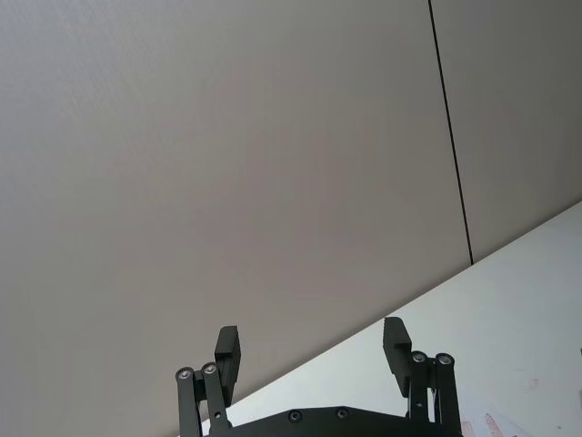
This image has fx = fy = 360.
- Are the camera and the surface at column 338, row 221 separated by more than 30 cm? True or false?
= true
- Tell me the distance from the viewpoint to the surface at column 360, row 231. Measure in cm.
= 46.7
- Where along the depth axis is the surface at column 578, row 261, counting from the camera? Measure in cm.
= 42.9
